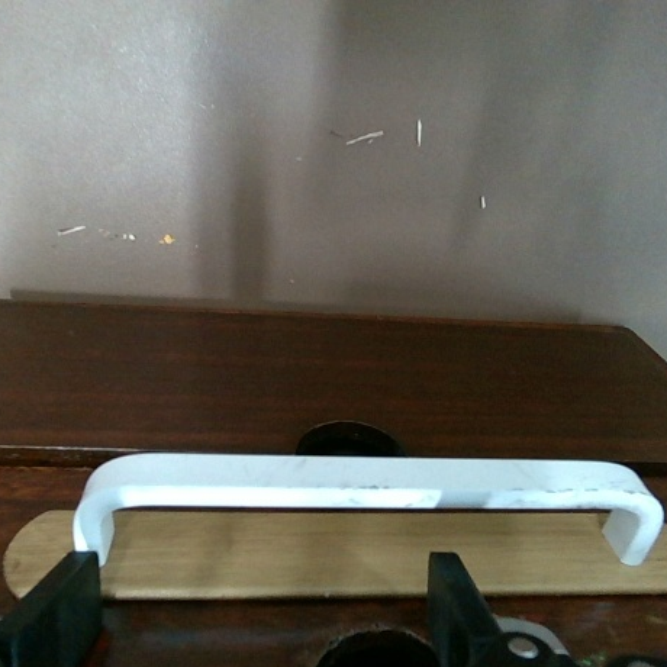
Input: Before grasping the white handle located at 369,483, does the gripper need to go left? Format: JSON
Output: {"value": false}
